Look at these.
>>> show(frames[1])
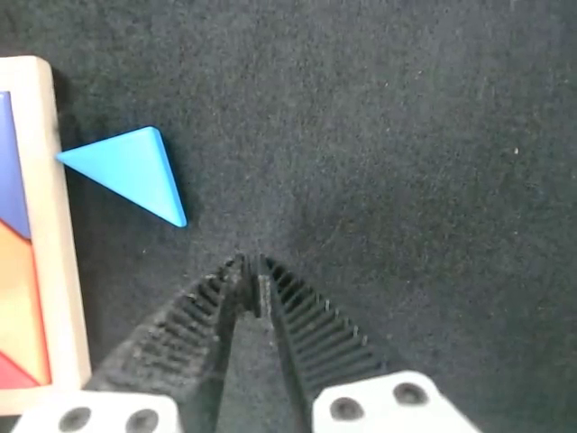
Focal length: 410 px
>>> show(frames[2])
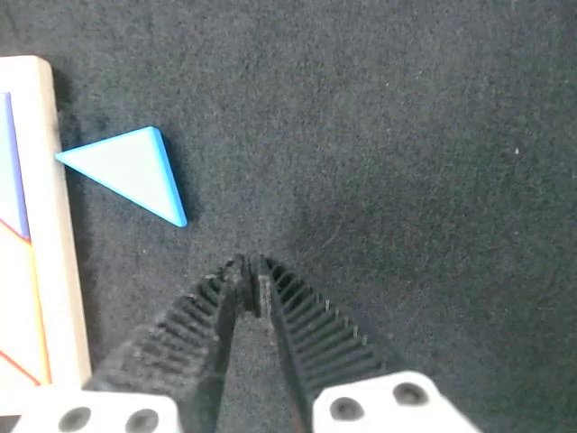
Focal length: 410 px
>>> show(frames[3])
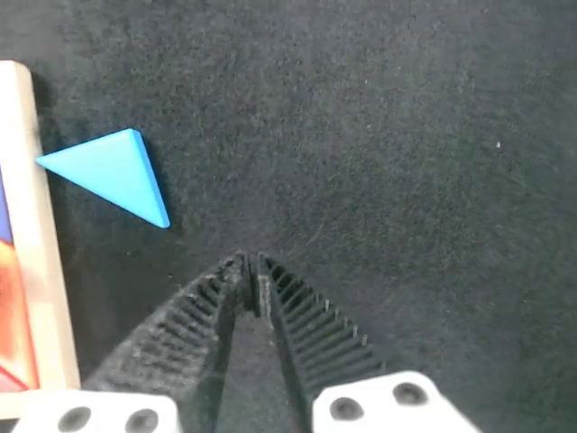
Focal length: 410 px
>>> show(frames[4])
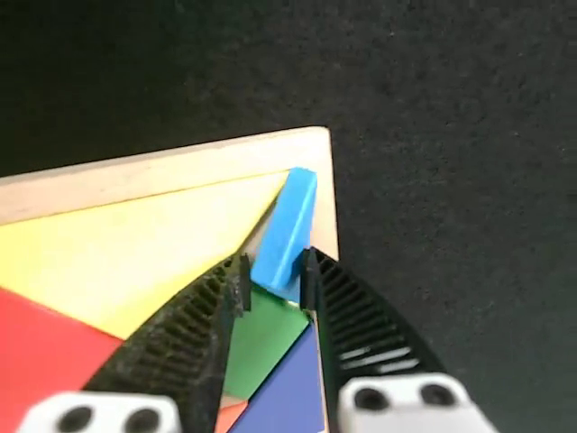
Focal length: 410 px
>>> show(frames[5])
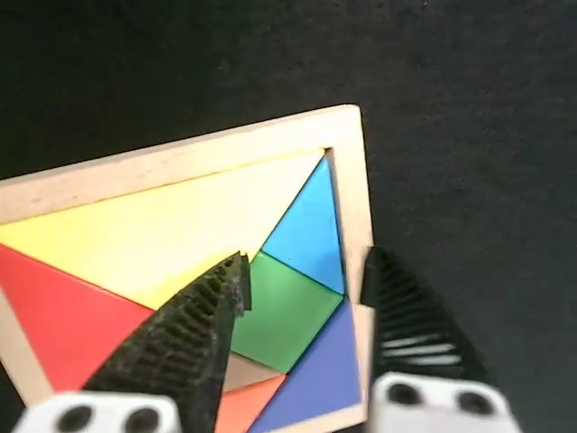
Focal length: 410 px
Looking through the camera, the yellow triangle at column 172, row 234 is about 12.9 cm away.
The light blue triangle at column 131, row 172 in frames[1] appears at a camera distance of 13.6 cm.
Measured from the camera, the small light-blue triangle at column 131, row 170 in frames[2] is 13.6 cm away.
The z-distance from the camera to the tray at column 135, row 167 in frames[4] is 11.5 cm.
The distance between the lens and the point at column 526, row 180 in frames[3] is 14.2 cm.
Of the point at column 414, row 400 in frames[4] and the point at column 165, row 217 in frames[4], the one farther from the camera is the point at column 165, row 217 in frames[4].
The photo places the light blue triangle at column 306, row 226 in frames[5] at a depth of 13.9 cm.
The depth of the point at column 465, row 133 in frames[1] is 14.1 cm.
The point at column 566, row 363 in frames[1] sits 14.8 cm from the camera.
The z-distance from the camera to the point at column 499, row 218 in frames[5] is 16.3 cm.
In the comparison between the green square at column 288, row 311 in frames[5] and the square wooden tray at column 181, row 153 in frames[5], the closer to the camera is the square wooden tray.
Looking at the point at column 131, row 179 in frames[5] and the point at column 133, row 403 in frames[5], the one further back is the point at column 131, row 179 in frames[5].
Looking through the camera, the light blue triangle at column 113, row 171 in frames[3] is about 13.6 cm away.
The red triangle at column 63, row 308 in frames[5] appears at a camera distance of 12.9 cm.
